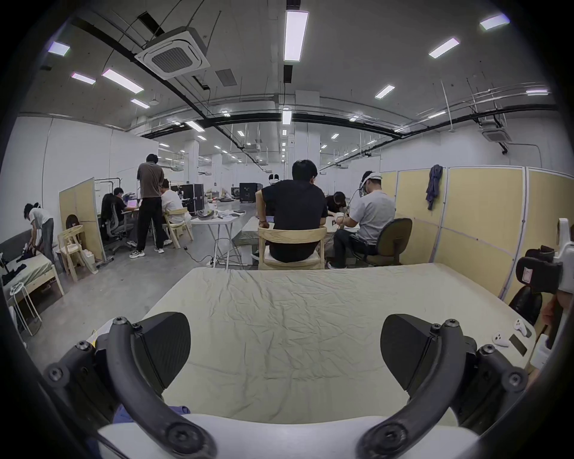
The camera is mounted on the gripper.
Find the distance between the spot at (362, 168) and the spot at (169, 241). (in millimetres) 4276 mm.
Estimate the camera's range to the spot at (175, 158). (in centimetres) 645.1 cm.
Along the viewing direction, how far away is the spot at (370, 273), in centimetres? 100.5 cm.
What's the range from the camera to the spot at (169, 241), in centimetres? 275.8 cm.
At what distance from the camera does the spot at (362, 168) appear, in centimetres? 339.1 cm.
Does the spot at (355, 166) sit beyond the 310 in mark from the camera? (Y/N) N.
